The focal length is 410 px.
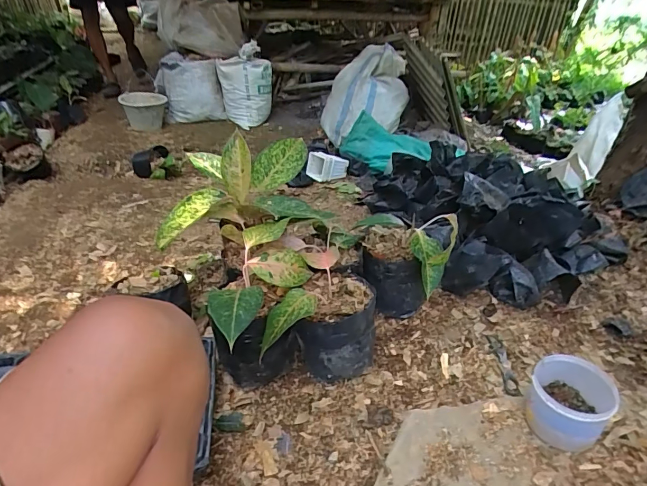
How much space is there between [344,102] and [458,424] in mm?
1948

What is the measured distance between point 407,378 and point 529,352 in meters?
0.281

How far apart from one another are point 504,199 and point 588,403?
2.145 feet

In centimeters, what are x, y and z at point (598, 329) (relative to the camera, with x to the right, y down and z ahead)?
(66.9, 21.1, 100.3)

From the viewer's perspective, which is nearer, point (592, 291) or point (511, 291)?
point (511, 291)

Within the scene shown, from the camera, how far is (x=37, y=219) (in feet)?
4.661

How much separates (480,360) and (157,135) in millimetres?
2289

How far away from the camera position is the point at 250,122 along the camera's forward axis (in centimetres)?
264.5

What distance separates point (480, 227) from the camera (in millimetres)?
1191

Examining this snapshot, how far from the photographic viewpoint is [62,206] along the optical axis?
1.558 metres

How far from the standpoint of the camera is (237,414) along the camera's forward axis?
787 mm

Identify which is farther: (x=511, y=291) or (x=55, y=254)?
(x=55, y=254)

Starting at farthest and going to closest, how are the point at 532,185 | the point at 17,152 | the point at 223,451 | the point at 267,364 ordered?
the point at 17,152 > the point at 532,185 > the point at 267,364 > the point at 223,451

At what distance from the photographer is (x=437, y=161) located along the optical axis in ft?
5.458

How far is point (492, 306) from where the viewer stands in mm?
1010

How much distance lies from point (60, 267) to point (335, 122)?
171.5 centimetres

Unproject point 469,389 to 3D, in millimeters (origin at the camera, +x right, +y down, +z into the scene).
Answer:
(283, 284, 799)

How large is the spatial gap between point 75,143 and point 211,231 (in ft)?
5.171

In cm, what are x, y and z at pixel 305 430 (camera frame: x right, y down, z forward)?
(-3.2, 34.3, 75.3)

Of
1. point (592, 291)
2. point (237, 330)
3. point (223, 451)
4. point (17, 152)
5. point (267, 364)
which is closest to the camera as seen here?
point (237, 330)

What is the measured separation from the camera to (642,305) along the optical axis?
3.541ft

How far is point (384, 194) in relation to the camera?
145.5 centimetres

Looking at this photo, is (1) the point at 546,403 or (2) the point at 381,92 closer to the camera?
(1) the point at 546,403
